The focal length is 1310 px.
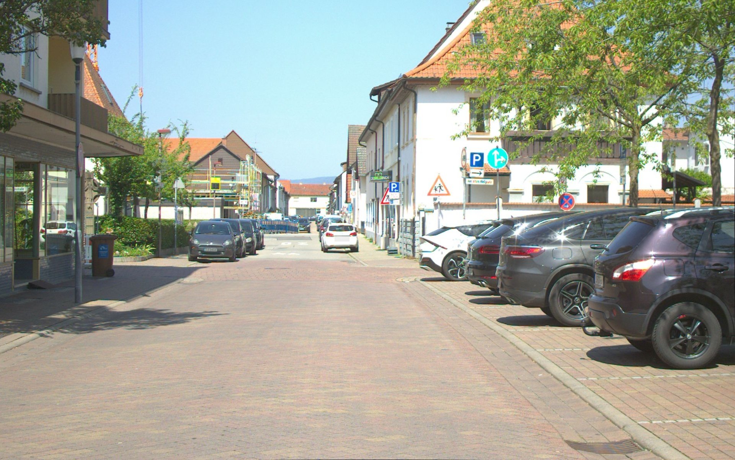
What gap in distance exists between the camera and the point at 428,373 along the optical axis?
1302cm

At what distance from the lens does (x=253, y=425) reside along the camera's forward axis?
948 centimetres

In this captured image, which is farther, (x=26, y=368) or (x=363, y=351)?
(x=363, y=351)

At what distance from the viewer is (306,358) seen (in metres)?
14.1

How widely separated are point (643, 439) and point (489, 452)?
4.59 ft

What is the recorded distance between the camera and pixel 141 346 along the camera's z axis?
51.1ft

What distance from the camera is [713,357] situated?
1300 cm

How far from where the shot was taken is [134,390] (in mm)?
11721

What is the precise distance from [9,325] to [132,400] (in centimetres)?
775

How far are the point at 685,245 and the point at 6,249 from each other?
51.6 feet

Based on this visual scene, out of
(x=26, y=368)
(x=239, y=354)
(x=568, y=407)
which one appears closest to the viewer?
(x=568, y=407)

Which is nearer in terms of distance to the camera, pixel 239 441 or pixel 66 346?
pixel 239 441

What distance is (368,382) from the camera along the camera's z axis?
12.1 m

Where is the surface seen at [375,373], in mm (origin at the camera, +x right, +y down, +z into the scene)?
(100, 1442, 12856)

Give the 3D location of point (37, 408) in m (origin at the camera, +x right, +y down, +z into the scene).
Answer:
(-2.65, 1.47, 10.59)

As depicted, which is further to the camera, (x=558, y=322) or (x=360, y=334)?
(x=558, y=322)

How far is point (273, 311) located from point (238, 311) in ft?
1.81

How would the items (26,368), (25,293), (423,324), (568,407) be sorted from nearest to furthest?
(568,407) < (26,368) < (423,324) < (25,293)

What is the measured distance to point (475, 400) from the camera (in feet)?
37.1

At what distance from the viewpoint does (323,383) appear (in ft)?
39.4

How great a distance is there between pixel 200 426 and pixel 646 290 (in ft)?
17.6

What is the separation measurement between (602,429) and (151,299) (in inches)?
641

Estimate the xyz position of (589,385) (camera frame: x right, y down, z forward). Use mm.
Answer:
(2101, 1484, 12289)
